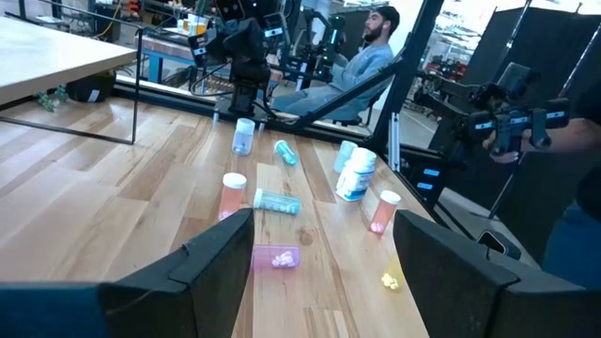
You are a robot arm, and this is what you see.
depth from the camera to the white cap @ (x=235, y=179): 35.2 cm
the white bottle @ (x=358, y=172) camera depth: 49.4 cm
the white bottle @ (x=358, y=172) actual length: 9.1 cm
